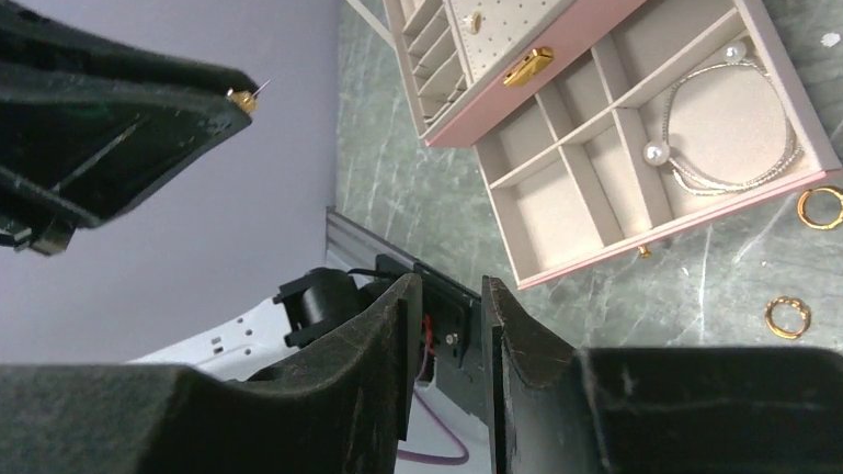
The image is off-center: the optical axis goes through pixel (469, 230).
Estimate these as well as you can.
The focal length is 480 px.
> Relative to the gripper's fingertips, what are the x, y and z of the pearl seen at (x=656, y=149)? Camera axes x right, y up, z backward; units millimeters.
116, 66, -131
